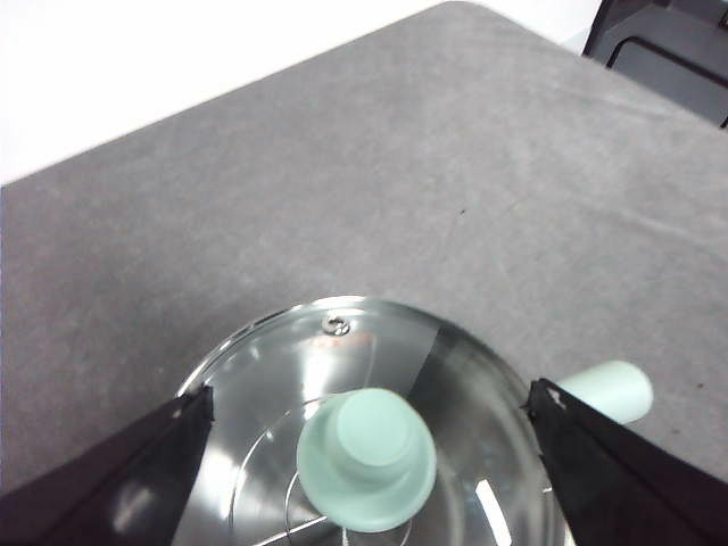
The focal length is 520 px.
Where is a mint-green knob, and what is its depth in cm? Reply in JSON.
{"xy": [366, 458], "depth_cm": 16.4}
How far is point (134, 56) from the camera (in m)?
0.469
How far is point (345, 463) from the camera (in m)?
0.168
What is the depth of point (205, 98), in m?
0.557
